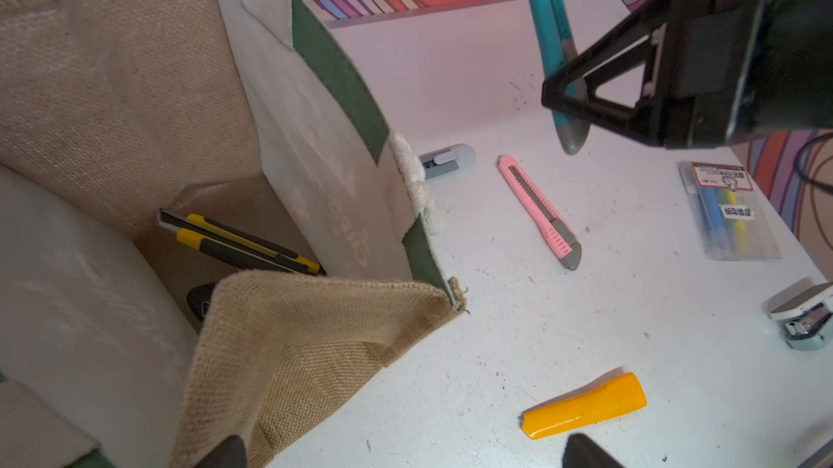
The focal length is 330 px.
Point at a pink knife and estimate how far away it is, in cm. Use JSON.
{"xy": [563, 243], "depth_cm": 38.9}
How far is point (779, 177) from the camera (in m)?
0.510
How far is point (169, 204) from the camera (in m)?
0.291
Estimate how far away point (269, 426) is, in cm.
28.5
